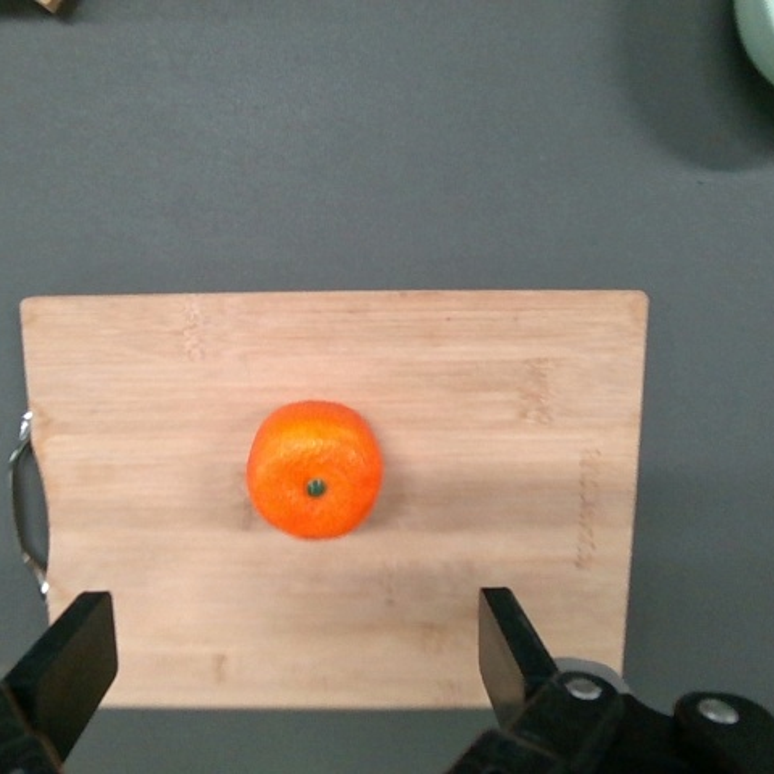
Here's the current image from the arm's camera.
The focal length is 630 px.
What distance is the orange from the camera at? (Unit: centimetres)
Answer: Somewhere near 28.5 centimeters.
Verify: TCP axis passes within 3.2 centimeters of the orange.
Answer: yes
